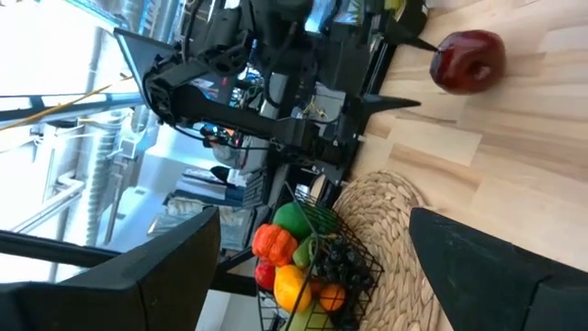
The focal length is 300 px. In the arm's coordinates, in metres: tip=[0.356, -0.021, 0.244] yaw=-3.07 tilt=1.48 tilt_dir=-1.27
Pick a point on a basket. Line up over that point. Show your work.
Basket: at (344, 271)
Going straight down, the gripper lands: right of the picture
Gap right in the picture ≈ -0.240 m
Gap up in the picture ≈ 0.182 m
Picture right, in the arm's axes = (cos(yaw), sin(yaw)) = (cos(-3.07), sin(-3.07)) = (-0.997, -0.072)
Picture up, in the arm's axes = (-sin(yaw), cos(yaw)) = (0.072, -0.997)
Move = gap right × picture right + gap up × picture up = -0.240 × (-0.997, -0.072) + 0.182 × (0.072, -0.997) = (0.252, -0.164) m
Target = tip + move = (0.356, -0.021) + (0.252, -0.164) = (0.608, -0.185) m
Length of the move = √(0.252² + (-0.164)²) = 0.301 m
Already lined up (within 0.02 m)? 0.301 ≥ 0.02, so no
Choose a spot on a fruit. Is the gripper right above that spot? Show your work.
Fruit: at (274, 245)
Going straight down, the gripper lands: right of the picture
Gap right in the picture ≈ -0.304 m
Gap up in the picture ≈ 0.255 m
Picture right, in the arm's axes = (cos(yaw), sin(yaw)) = (cos(-3.07), sin(-3.07)) = (-0.997, -0.072)
Picture up, in the arm's axes = (-sin(yaw), cos(yaw)) = (0.072, -0.997)
Move = gap right × picture right + gap up × picture up = -0.304 × (-0.997, -0.072) + 0.255 × (0.072, -0.997) = (0.321, -0.232) m
Target = tip + move = (0.356, -0.021) + (0.321, -0.232) = (0.677, -0.253) m
Length of the move = √(0.321² + (-0.232)²) = 0.396 m
Lined up (within 0.02 m)? 0.396 ≥ 0.02, so no
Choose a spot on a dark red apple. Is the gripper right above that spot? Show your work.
Dark red apple: at (469, 64)
Going straight down, the gripper lands: right of the picture
Gap right in the picture ≈ 0.053 m (as if seen from straight overhead; perspective puts the point's pixel left of the landing spot)
Gap up in the picture ≈ 0.259 m
Picture right, in the arm's axes = (cos(yaw), sin(yaw)) = (cos(-3.07), sin(-3.07)) = (-0.997, -0.072)
Picture up, in the arm's axes = (-sin(yaw), cos(yaw)) = (0.072, -0.997)
Move = gap right × picture right + gap up × picture up = 0.053 × (-0.997, -0.072) + 0.259 × (0.072, -0.997) = (-0.034, -0.262) m
Target = tip + move = (0.356, -0.021) + (-0.034, -0.262) = (0.322, -0.283) m
Length of the move = √((-0.034)² + (-0.262)²) = 0.264 m
Lined up (within 0.02 m)? 0.264 ≥ 0.02, so no
